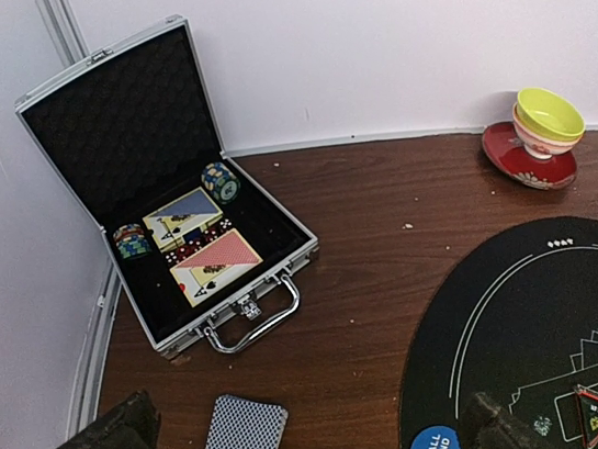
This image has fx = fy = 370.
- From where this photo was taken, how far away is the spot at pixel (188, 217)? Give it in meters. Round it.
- 0.45 meters
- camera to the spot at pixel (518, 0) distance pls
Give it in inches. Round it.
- 16 inches
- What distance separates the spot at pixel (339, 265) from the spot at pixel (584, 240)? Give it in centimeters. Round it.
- 32 centimeters
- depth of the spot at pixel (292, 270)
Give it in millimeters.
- 397 millimeters
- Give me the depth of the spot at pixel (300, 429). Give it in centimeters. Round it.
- 29 centimeters
